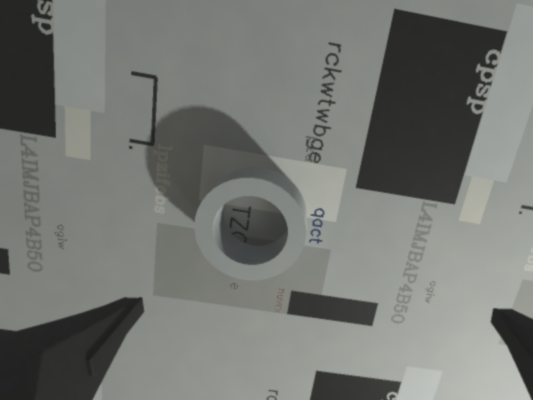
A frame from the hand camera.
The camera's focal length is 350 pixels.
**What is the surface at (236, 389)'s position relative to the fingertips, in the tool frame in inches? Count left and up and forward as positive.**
1.8, -4.0, 2.7

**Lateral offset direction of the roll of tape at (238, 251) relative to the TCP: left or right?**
left

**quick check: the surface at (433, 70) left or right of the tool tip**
right

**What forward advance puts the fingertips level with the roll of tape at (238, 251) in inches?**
2.3

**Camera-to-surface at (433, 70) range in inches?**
6.0

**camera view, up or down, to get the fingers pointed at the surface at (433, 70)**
up

